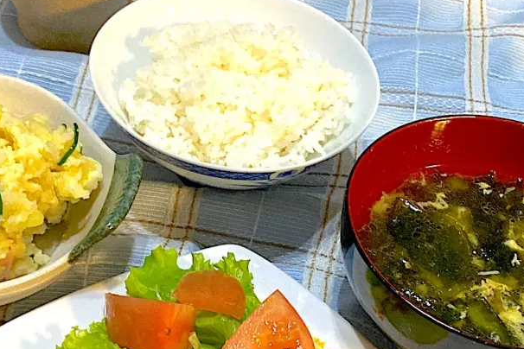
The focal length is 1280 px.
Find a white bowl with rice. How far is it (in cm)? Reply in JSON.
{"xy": [233, 83], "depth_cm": 52.4}
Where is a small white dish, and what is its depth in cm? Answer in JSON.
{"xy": [233, 9], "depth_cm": 58.3}
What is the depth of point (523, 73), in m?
0.63
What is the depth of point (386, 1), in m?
0.66
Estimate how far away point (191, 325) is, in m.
0.46
